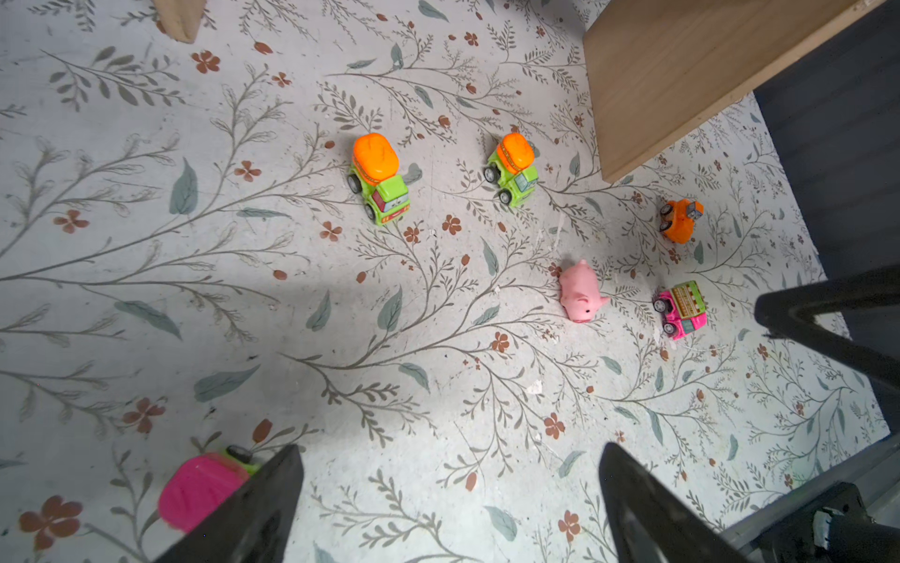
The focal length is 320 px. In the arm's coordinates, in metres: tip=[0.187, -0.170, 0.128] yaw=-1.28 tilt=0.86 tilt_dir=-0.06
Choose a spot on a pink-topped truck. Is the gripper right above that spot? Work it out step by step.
Pink-topped truck: pixel (202, 487)
Going straight down, the gripper lands at: (376, 429)
Offset right in the image ≈ -0.079 m
Offset up in the image ≈ -0.016 m
Image right, in the arm's axes = (cos(yaw), sin(yaw)) = (cos(-1.28), sin(-1.28)) = (0.287, -0.958)
Image up, in the arm's axes = (-sin(yaw), cos(yaw)) = (0.958, 0.287)
Move = offset right × image right + offset up × image up = -0.079 × (0.287, -0.958) + (-0.016) × (0.958, 0.287) = (-0.038, 0.071) m
New position = tip + move = (0.187, -0.170) + (-0.038, 0.071) = (0.149, -0.099) m
Distance to move = √((-0.038)² + 0.071²) = 0.081 m
Lined up (within 0.02 m)? 0.081 ≥ 0.02, so no
